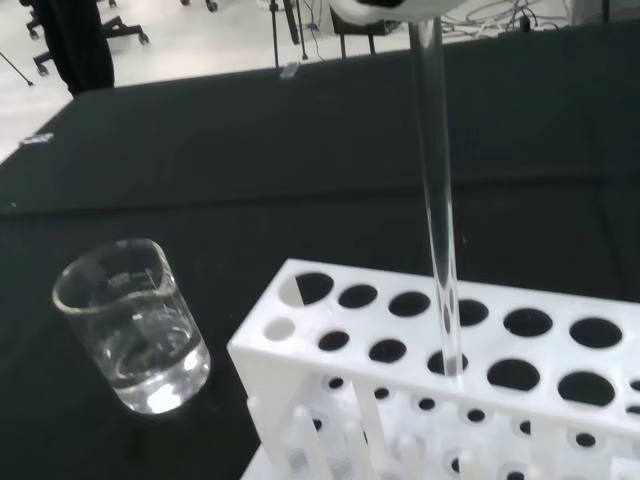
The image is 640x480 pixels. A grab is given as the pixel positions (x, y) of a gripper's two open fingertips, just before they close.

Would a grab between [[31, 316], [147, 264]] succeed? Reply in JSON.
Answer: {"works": false, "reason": "slips"}

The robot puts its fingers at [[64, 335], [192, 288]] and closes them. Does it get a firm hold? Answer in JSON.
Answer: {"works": true}

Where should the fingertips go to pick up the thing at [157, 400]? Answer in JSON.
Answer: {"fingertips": [[55, 341], [190, 271]]}

